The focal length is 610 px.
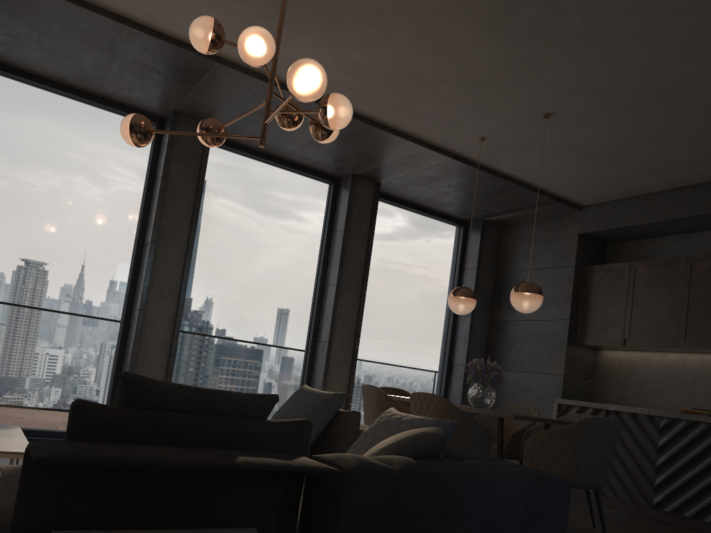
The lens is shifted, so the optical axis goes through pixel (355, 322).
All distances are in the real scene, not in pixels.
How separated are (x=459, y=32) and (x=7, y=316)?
4093 millimetres

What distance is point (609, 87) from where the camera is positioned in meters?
4.18

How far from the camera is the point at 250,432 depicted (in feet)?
6.49

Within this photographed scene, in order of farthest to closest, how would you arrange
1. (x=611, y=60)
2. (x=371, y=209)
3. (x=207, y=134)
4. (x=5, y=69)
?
(x=371, y=209) > (x=5, y=69) > (x=611, y=60) > (x=207, y=134)

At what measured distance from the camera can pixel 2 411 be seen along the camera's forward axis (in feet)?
16.4

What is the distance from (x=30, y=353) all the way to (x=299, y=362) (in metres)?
2.52

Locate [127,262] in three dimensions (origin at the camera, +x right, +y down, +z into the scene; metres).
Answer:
(-2.06, -0.54, 5.53)

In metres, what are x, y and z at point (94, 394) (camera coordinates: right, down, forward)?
(-2.29, 0.63, 5.38)

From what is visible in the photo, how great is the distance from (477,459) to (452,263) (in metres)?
5.17

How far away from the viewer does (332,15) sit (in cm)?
379

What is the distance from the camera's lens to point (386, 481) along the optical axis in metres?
1.99

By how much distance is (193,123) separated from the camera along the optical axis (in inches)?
220

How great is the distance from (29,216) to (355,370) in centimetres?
352

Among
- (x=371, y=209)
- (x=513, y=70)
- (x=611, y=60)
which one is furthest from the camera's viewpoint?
(x=371, y=209)

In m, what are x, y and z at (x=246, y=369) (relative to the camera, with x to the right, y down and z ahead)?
(-1.09, 0.47, 6.14)

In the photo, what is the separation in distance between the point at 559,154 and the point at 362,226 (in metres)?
2.13

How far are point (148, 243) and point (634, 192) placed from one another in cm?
466

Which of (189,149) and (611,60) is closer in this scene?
(611,60)

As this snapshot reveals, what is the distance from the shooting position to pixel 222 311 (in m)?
6.01

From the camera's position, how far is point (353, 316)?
21.4 feet

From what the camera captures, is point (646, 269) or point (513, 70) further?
point (646, 269)

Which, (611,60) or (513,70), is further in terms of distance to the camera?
(513,70)

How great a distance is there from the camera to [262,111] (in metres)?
5.22
